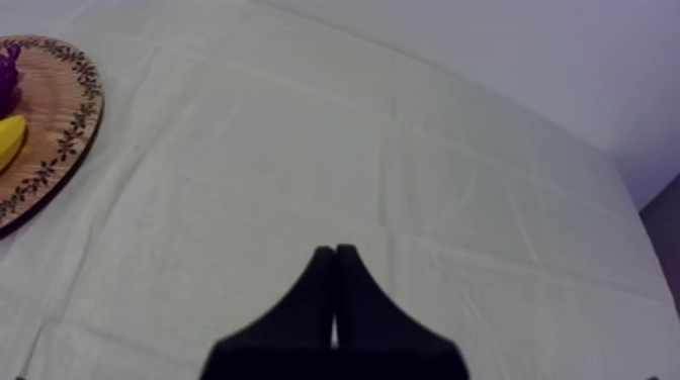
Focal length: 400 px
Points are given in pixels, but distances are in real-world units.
Distance of the spot at pixel 287,85 relative to the spot at pixel 345,173? Round it. Tell me briefly. Approximately 15 centimeters.
Less than 20 centimeters between the lens and the spot at pixel 345,173? no
What's the distance from my viewpoint to the spot at pixel 48,292? Round it. Answer in a sentence. The spot at pixel 48,292 sits about 23 centimeters away.
distance the spot at pixel 48,292 and the spot at pixel 509,322
Round it. Tell me briefly. About 38 centimeters apart.
Which sits in front relative to the camera, the spot at pixel 90,97 or the spot at pixel 231,24? Answer in a sentence. It looks like the spot at pixel 90,97 is nearer.
What is the distance between the spot at pixel 90,97 and the spot at pixel 355,43, measured point to point? Round it. Tell me briefly. Estimated: 39 centimeters.
Need depth of the spot at pixel 355,43 from the camera. Round it. Tell me briefly. 58 centimeters.
